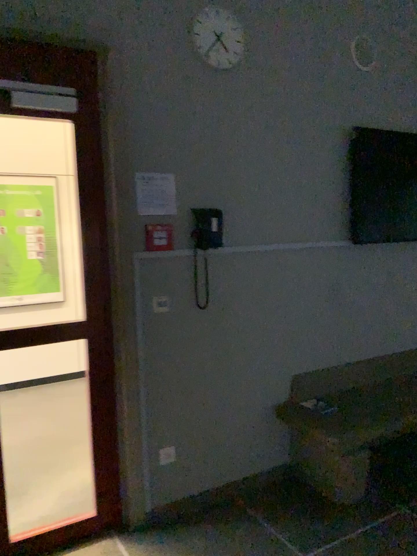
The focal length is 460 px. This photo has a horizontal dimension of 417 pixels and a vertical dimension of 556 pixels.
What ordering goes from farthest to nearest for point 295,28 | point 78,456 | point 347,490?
point 78,456 → point 295,28 → point 347,490

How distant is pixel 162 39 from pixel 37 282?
119 inches

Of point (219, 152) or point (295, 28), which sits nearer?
point (219, 152)

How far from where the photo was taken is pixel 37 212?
15.0 feet

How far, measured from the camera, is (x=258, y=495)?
260 cm

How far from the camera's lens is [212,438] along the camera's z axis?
260cm

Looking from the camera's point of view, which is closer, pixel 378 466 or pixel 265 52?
pixel 265 52

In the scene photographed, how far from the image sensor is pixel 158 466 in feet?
8.03

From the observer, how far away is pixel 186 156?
2426 mm

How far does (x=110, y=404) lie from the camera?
7.66 ft

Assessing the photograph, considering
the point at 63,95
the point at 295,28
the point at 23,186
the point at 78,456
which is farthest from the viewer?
the point at 23,186

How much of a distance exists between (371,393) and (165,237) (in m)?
1.59

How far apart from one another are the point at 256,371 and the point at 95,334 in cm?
99

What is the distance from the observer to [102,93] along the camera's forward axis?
2.22 meters

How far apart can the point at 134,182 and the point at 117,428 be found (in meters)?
1.24

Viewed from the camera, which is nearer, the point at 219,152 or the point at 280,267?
the point at 219,152

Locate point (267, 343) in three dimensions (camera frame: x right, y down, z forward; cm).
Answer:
(36, 43, 276)

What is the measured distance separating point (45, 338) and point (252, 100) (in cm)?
169

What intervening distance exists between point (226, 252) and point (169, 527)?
1455 millimetres

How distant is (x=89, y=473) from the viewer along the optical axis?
288 cm

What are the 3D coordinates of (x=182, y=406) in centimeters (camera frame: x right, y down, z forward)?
(-14, 73, 250)

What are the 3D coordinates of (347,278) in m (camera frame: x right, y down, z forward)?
(0.93, 0.04, 3.05)

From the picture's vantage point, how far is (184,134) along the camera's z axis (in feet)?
7.91
